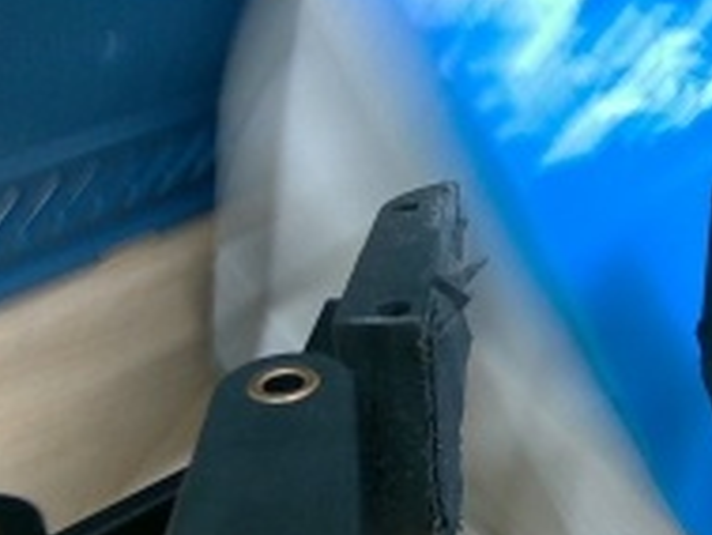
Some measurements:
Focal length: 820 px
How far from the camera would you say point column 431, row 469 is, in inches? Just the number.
3.2
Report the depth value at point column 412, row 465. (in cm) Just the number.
8.1
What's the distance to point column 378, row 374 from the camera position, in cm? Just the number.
8.0
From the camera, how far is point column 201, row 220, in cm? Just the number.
17.4
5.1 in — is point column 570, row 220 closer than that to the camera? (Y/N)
N
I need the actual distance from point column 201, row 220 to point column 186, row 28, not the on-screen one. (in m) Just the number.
0.051
